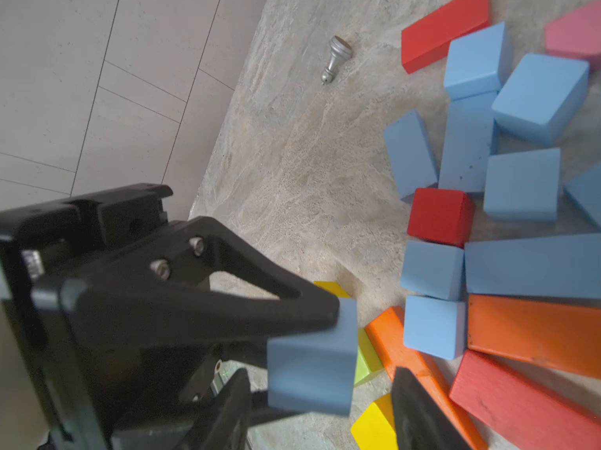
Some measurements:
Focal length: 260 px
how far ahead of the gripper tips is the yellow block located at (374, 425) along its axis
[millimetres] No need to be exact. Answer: 39 mm
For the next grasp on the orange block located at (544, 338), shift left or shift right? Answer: Right
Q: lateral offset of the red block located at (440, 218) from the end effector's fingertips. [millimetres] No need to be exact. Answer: Right by 73 mm
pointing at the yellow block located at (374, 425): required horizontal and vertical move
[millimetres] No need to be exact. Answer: Right by 34 mm, down by 97 mm
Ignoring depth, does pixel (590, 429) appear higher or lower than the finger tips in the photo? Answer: Lower
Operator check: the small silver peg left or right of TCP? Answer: Right
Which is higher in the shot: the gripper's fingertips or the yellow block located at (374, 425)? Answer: The gripper's fingertips
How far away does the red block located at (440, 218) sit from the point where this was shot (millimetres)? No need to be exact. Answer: 166 mm
